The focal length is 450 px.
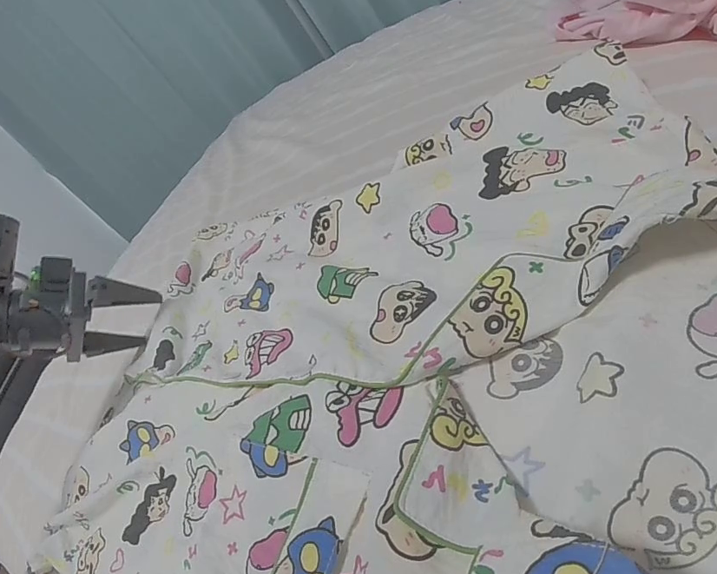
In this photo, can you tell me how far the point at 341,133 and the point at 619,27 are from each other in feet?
1.230

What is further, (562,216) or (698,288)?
(562,216)

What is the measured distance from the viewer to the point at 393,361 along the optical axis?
0.228 metres

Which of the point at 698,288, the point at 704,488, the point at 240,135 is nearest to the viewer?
the point at 704,488

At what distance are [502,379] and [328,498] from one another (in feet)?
0.327

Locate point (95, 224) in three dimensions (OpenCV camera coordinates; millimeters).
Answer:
(-1415, -395, 2430)

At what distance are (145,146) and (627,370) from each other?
225.7cm

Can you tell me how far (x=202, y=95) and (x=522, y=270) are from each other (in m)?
1.891

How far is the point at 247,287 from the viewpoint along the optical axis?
0.424 meters

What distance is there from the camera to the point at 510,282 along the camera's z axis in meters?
0.212

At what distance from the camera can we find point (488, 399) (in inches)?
7.44

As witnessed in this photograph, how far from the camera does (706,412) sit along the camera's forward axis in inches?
4.82

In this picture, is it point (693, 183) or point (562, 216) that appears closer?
point (693, 183)

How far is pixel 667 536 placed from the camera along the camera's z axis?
4.07 inches

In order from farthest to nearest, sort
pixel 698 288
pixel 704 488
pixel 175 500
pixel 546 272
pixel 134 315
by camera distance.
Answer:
1. pixel 134 315
2. pixel 175 500
3. pixel 546 272
4. pixel 698 288
5. pixel 704 488

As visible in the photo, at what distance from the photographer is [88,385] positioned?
62.7 cm

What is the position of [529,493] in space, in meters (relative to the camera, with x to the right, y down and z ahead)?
(0.061, 0.073, 0.141)

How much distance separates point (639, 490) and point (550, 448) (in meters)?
0.039

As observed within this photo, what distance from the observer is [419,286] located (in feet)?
0.858

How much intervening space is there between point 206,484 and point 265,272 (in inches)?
7.81

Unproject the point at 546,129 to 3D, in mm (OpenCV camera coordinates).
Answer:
(120, -112, 293)

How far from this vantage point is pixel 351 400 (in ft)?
0.749

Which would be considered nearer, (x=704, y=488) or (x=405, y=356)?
(x=704, y=488)
